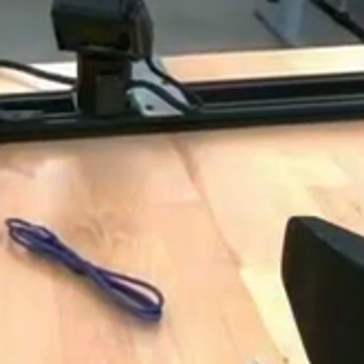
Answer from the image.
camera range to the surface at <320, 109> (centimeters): 76
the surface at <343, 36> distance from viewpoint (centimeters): 301
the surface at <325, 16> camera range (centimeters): 318
